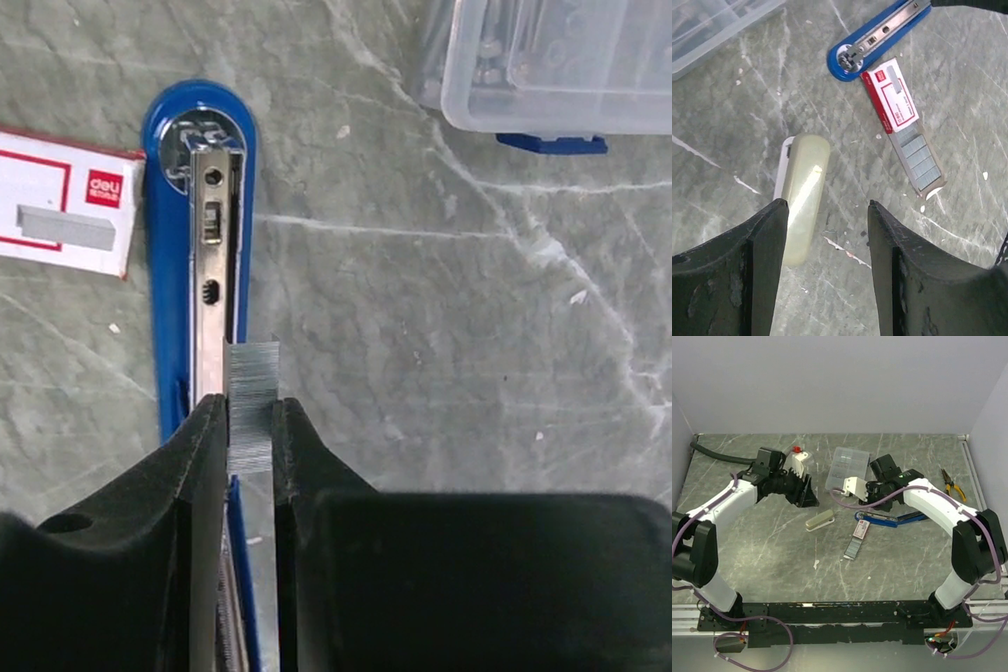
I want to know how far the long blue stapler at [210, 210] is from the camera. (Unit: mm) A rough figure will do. 184 millimetres
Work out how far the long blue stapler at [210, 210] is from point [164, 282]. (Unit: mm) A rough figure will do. 40 millimetres
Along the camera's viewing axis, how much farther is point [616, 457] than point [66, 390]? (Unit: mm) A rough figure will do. 132 millimetres
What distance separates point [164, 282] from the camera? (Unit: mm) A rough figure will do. 212 millimetres
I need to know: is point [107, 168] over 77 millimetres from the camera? Yes
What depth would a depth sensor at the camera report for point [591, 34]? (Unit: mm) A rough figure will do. 184 millimetres
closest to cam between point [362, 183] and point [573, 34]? Point [573, 34]
